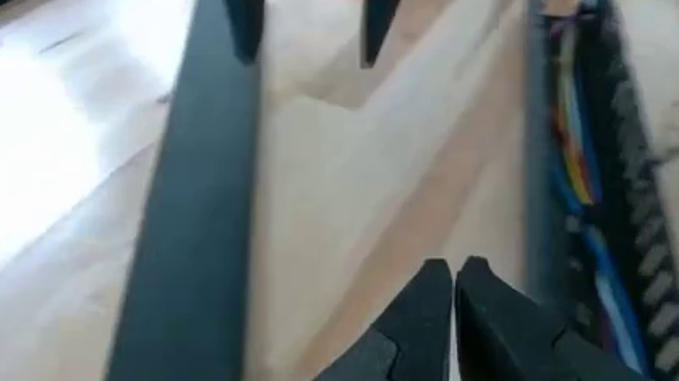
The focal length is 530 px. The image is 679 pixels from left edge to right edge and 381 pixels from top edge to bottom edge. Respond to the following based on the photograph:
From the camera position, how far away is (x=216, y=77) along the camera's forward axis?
0.356m

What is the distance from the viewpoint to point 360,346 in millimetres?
69

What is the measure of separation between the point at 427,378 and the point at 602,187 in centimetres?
23.2

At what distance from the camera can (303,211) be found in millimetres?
267

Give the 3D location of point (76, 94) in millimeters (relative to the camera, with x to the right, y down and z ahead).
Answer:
(-164, -60, 351)

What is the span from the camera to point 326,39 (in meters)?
0.384

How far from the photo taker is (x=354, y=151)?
297 millimetres

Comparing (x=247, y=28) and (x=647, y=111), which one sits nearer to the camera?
(x=247, y=28)

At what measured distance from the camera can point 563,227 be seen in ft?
0.785

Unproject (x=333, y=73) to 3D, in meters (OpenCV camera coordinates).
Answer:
(-0.003, -0.077, 0.352)

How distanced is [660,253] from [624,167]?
0.061 metres

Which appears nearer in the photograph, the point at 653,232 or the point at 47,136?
the point at 653,232

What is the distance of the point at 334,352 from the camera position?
21.3 cm

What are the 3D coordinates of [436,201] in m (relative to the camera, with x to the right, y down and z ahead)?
(0.050, 0.006, 0.266)

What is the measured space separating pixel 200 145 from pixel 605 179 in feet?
0.728

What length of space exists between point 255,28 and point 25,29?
0.308 metres

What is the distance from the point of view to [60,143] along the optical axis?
1.041 feet

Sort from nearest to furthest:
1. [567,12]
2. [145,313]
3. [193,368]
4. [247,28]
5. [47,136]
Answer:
[247,28]
[193,368]
[145,313]
[47,136]
[567,12]

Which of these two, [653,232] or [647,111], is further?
[647,111]

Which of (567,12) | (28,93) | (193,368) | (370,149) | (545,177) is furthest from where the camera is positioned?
(567,12)

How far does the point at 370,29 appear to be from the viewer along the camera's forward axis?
0.183 metres

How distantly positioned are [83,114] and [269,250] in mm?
165

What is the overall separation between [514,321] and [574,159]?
22.6 cm
